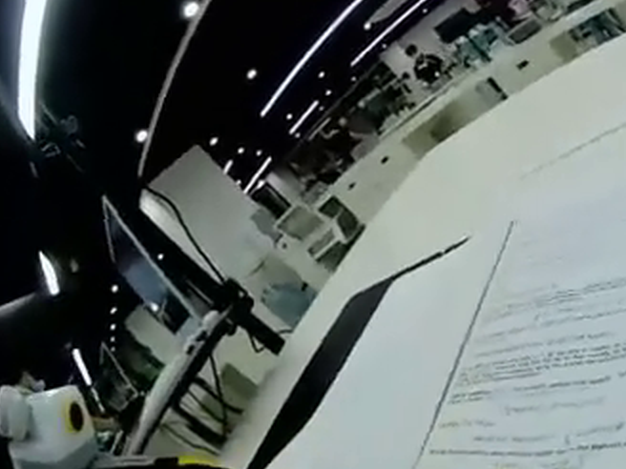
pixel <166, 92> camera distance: 3.56 m
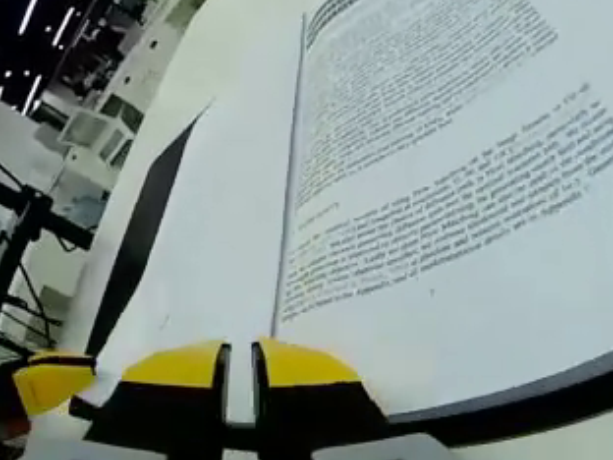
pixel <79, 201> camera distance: 3.60 m
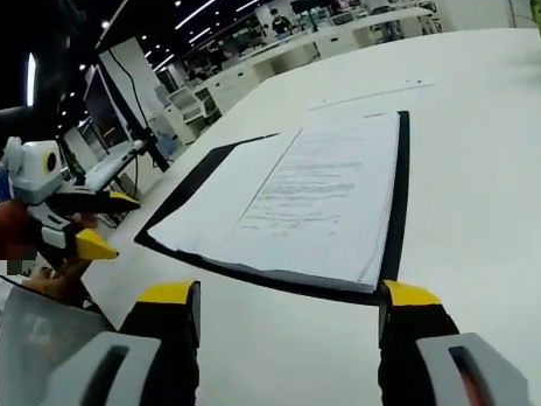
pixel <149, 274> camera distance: 0.34 m
